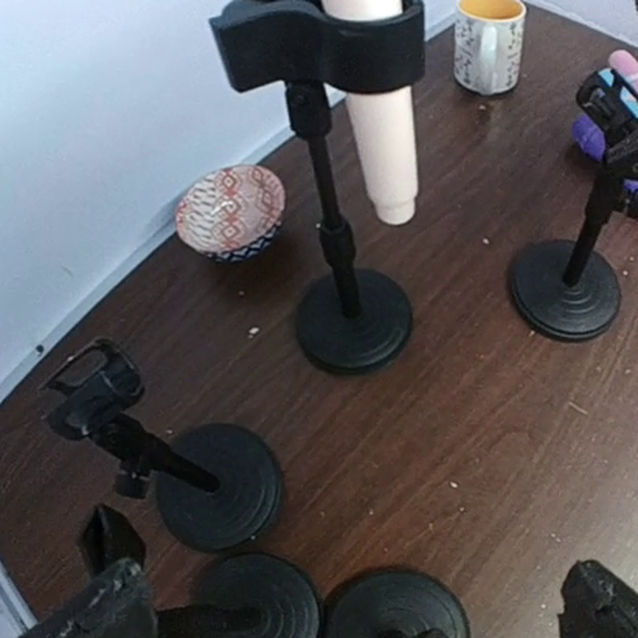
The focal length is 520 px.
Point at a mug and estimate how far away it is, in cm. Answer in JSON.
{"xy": [491, 65], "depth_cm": 58.6}
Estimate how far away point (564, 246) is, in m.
0.49
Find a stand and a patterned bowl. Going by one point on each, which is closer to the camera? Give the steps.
Stand: pixel (219, 489), depth ≈ 41.2 cm
Patterned bowl: pixel (230, 216), depth ≈ 56.1 cm
Depths: 41.2 < 56.1
Closer: stand
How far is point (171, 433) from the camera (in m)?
0.46
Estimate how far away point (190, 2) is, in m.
0.45
